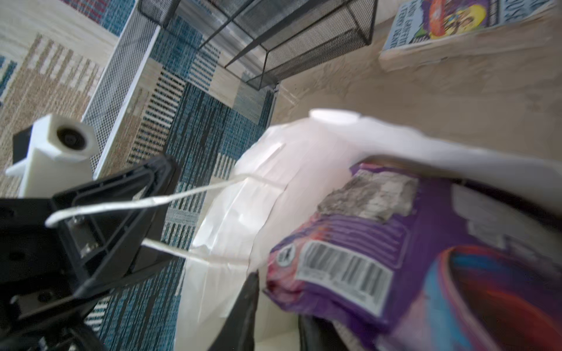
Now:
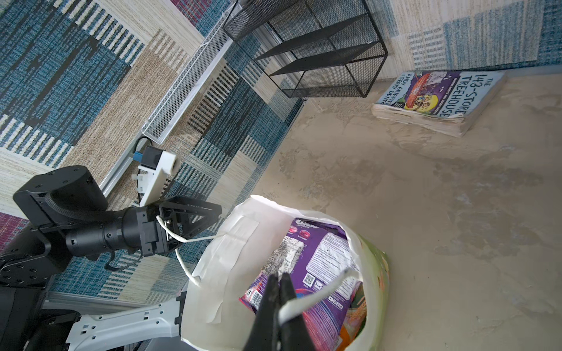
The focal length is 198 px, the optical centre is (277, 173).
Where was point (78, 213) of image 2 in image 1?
moved
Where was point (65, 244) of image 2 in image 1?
moved
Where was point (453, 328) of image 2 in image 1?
out of view
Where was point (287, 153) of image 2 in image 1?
hidden
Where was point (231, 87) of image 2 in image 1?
[178, 97]
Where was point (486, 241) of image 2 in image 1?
out of view
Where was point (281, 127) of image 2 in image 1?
[256, 132]
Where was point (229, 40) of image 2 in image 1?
[156, 29]
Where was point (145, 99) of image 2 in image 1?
hidden
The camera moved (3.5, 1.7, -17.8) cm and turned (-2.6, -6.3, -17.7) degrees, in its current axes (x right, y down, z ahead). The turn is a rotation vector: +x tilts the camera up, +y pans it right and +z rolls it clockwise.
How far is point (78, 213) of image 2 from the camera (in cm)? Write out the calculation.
In image 1: it moved, so can't triangulate
Depth by eye ≈ 25.6 cm
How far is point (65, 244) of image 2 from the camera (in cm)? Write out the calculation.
In image 1: it moved, so can't triangulate
Depth by eye ≈ 27.2 cm
